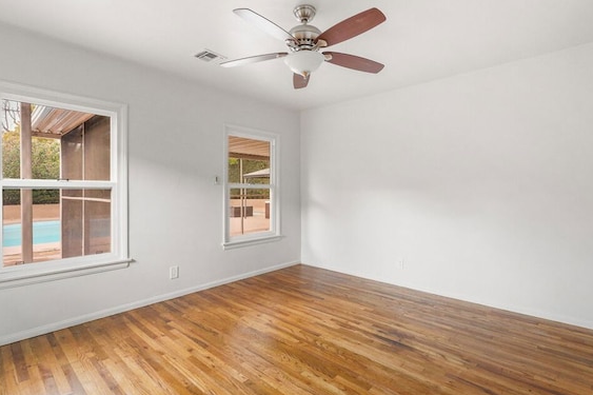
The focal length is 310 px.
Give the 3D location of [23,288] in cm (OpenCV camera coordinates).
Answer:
(-231, 77, 276)

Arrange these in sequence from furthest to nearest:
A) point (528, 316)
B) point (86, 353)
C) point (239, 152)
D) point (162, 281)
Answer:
point (239, 152) → point (162, 281) → point (528, 316) → point (86, 353)

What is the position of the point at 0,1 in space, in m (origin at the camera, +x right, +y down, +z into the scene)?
(-2.12, -1.41, 2.29)

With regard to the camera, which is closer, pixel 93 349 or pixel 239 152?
pixel 93 349

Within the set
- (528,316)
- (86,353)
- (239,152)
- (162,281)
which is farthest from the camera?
(239,152)

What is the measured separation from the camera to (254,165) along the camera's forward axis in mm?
4810

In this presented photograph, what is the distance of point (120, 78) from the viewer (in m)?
3.28

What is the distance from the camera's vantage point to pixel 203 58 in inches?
126

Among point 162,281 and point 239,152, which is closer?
point 162,281

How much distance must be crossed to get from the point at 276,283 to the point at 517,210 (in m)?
2.96

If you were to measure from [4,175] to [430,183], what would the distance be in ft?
13.9

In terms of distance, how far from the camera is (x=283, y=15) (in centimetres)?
237

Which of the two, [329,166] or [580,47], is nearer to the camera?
[580,47]

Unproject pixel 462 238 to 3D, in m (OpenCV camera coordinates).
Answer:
(1.93, 0.47, 3.56)

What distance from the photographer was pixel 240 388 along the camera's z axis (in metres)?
2.06

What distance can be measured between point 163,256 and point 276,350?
1.84m

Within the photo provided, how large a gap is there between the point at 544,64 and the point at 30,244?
5.11 metres

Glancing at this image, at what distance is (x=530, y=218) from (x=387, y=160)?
1.75m

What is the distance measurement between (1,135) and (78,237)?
1081 millimetres

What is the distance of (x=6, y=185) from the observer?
8.84ft

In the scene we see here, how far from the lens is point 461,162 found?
354 centimetres

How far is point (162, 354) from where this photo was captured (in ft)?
8.13

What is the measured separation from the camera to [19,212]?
282 cm
